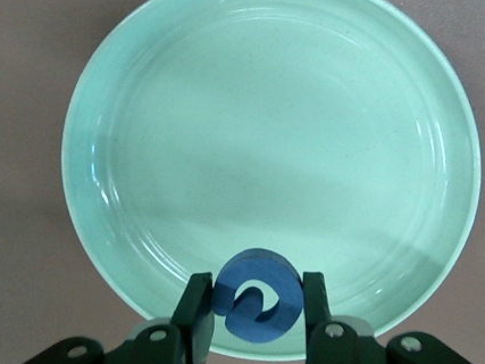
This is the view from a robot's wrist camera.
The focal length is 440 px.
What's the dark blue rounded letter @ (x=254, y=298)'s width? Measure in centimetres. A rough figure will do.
approx. 3cm
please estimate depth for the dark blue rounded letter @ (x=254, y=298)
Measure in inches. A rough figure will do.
approx. 6in
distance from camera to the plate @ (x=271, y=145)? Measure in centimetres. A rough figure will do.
approx. 22cm
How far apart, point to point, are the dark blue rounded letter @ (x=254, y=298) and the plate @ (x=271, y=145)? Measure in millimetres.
approx. 89mm
